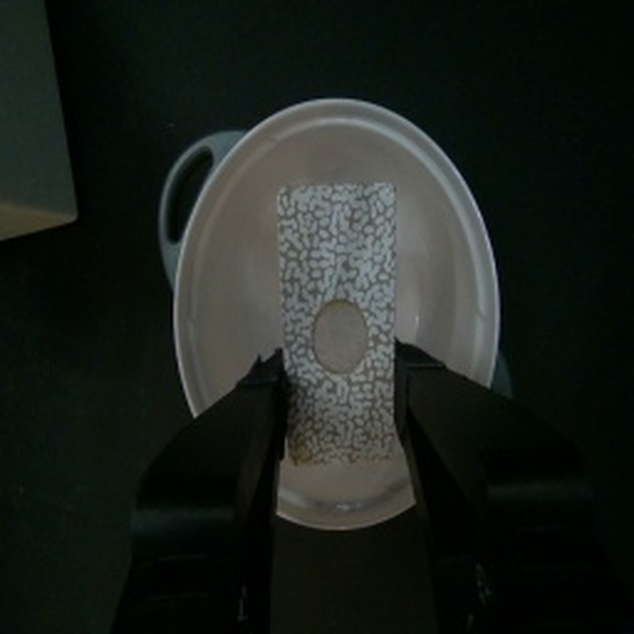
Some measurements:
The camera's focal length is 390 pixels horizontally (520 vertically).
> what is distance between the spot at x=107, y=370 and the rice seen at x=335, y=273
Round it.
Best guess: 13 cm.
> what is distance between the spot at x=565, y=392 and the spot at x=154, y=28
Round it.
Best guess: 22 cm.
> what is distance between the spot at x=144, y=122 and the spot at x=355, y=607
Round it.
Best guess: 20 cm.
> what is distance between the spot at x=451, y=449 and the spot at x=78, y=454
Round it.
Best guess: 19 cm.
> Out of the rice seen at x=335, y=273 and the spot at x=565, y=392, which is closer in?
Closer: the rice seen at x=335, y=273
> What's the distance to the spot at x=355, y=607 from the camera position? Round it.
It's about 18 cm away.
